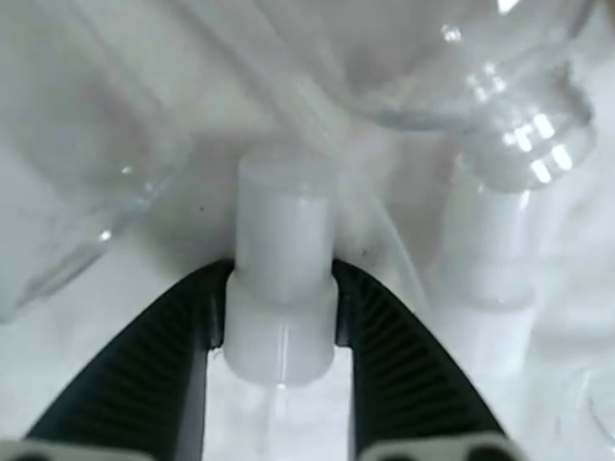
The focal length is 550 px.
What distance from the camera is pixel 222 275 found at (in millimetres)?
123

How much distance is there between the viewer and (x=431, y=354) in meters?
0.103

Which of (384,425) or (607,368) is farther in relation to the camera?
(607,368)

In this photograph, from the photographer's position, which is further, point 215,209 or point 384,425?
point 215,209

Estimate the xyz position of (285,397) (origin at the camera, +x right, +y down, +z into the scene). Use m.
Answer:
(-0.006, 0.043, 0.143)

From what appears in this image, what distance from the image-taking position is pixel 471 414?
0.089 metres

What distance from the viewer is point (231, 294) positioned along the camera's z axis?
0.385 ft

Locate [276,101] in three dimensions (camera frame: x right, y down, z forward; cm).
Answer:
(-0.6, -2.6, 11.3)

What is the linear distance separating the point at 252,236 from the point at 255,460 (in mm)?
72

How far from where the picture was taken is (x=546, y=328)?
14.1cm

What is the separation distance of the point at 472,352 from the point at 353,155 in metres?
0.052

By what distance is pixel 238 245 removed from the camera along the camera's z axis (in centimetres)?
11.7

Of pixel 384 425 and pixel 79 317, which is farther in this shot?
pixel 79 317

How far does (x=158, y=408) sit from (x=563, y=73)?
0.095 meters

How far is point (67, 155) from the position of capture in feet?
0.366

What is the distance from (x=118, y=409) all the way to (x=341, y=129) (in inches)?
2.68

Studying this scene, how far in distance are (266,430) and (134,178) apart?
0.247 feet

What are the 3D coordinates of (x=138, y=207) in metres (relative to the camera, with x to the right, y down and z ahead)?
(-0.036, -0.005, 0.118)

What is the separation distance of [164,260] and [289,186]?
3.8 cm

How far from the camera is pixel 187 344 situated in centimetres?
10.3

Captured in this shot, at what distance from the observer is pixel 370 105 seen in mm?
110
